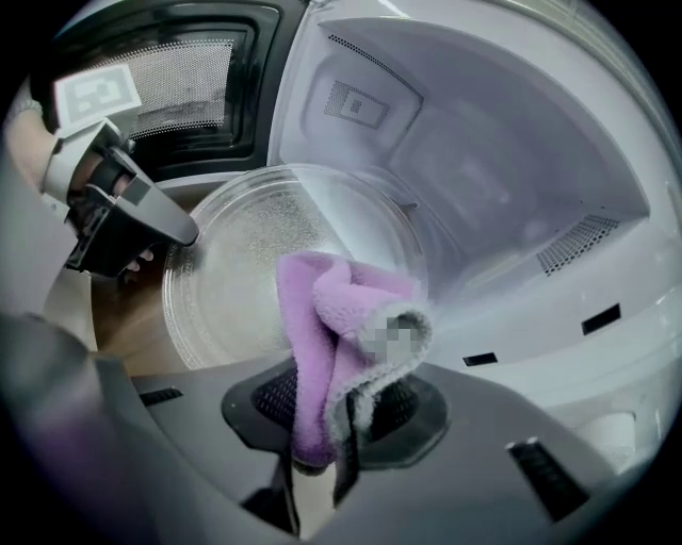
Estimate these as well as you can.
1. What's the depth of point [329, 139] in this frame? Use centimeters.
It's roughly 23 cm from the lens.
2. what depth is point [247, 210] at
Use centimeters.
It's about 16 cm away.
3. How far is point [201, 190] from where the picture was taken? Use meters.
Estimated at 0.17 m.
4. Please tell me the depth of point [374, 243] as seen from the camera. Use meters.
0.19 m, roughly.
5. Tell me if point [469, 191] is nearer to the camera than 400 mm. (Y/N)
Y
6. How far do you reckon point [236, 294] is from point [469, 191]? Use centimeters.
39 cm
